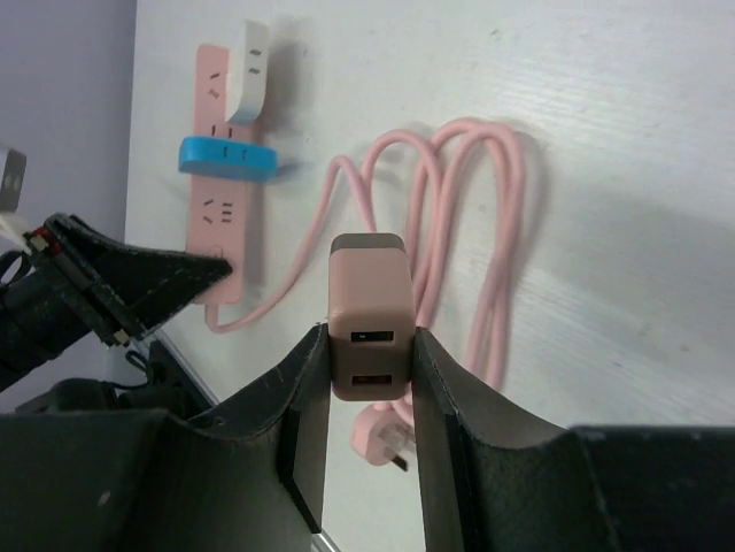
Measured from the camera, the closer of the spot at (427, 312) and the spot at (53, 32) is the spot at (427, 312).
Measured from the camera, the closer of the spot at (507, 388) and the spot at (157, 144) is the spot at (507, 388).
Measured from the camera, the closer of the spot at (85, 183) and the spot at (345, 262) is the spot at (345, 262).
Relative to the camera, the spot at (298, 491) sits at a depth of 0.076 m.
